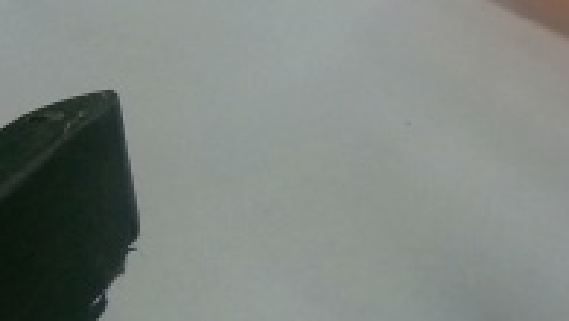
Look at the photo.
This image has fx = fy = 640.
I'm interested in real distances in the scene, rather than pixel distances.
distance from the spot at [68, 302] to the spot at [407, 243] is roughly 118 millimeters
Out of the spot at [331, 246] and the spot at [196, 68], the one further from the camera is the spot at [196, 68].
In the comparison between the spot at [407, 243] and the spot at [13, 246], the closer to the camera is the spot at [13, 246].
